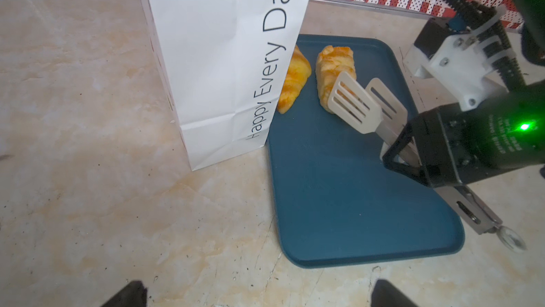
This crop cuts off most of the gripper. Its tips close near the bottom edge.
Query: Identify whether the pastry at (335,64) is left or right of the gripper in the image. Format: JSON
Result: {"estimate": "right"}
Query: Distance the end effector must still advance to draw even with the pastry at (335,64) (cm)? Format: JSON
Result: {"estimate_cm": 32.7}
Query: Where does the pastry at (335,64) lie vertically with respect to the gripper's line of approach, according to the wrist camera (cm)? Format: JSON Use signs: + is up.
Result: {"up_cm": 5.1}
